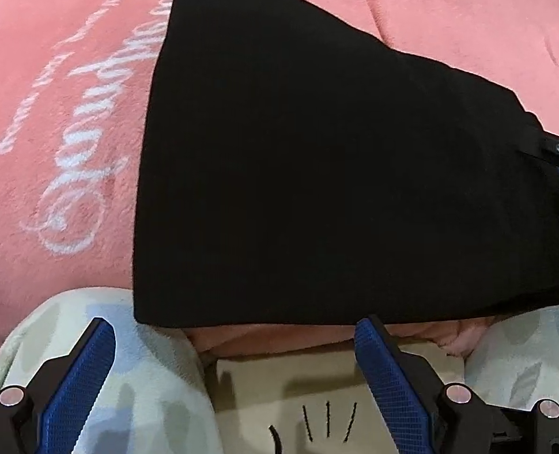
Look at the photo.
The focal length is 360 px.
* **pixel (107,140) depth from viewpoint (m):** 0.19
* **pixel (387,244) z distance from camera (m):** 0.16
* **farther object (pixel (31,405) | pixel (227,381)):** pixel (227,381)
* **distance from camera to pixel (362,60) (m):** 0.18
